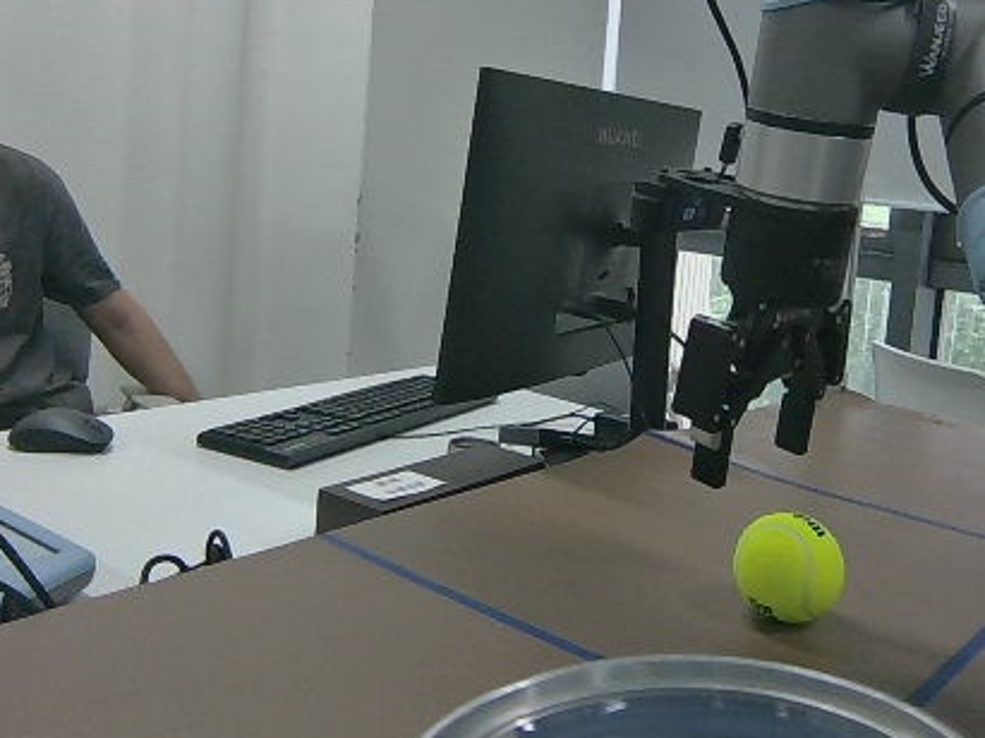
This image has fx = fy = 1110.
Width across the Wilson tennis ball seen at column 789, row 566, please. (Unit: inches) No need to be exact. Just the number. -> 3
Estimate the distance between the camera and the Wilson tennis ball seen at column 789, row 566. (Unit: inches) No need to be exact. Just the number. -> 27
